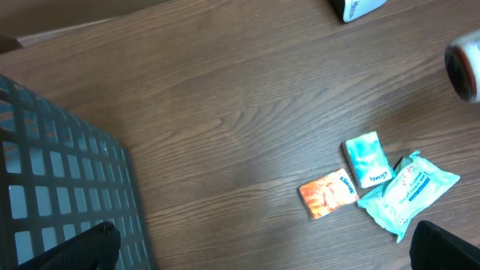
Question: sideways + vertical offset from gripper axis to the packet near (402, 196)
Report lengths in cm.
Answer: The gripper should go 20.7 cm right and 15.5 cm down.

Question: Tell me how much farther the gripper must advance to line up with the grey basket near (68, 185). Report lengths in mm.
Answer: 139 mm or so.

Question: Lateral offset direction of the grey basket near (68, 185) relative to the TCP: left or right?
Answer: Hmm, left.

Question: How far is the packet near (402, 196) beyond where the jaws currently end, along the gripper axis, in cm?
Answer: 22.7 cm forward.

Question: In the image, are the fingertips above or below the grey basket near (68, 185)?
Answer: The fingertips appear below the grey basket near (68, 185) in the image.

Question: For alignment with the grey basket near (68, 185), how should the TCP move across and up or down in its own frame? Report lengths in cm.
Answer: You'd move 18.6 cm left and 7.6 cm down.

